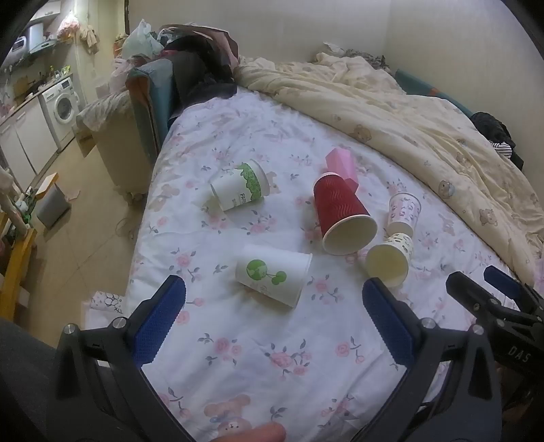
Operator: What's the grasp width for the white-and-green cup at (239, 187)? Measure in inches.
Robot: 2.4
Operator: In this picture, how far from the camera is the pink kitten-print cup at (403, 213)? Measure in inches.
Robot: 12.7
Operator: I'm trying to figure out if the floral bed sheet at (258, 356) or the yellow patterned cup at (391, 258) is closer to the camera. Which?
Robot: floral bed sheet
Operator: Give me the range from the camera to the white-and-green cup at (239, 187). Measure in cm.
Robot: 32.3
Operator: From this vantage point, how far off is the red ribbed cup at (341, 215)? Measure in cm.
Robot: 27.4
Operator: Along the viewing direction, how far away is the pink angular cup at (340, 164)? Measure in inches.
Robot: 16.0
